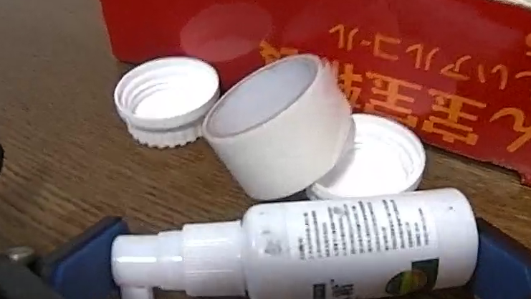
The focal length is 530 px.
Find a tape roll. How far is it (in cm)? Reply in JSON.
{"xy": [279, 127], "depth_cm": 15.1}
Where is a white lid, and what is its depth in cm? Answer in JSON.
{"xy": [164, 98], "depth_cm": 20.0}
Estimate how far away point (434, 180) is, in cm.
18.1
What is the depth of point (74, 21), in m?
0.283
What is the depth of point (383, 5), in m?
0.159
